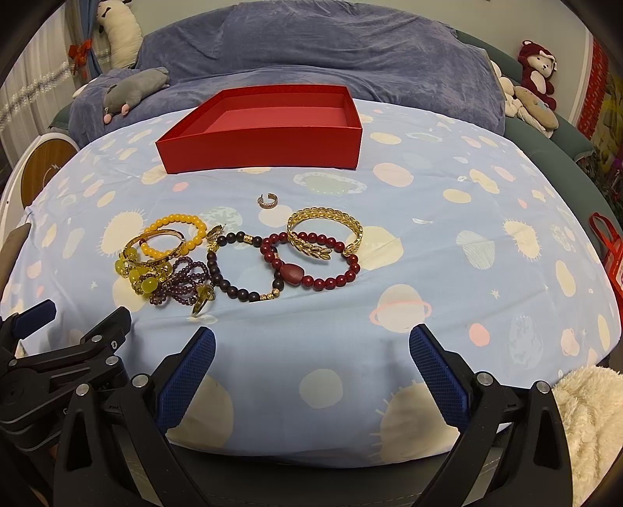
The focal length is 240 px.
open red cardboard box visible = 1
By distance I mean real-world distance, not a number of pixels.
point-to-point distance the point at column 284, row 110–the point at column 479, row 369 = 18 inches
